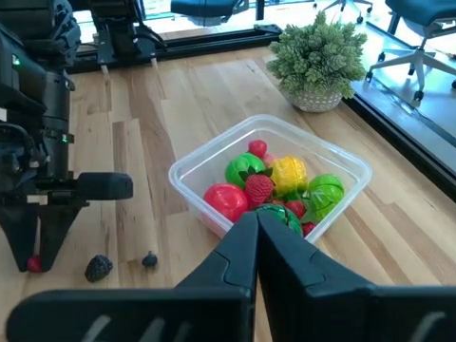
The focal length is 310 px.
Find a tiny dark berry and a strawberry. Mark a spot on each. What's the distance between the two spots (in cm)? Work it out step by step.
Tiny dark berry: pixel (98, 270), depth ≈ 31.4 cm
Strawberry: pixel (258, 183), depth ≈ 35.0 cm
Offset across the image ≈ 18.8 cm
Depth offset = 35.0 - 31.4 = 3.6 cm
Total distance = sqrt(offset across the image^2 + depth offset^2) = sqrt(18.8^2 + 3.6^2) = 19.1 cm
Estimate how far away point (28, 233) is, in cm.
30.9
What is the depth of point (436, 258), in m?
0.329
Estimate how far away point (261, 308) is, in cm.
29.5
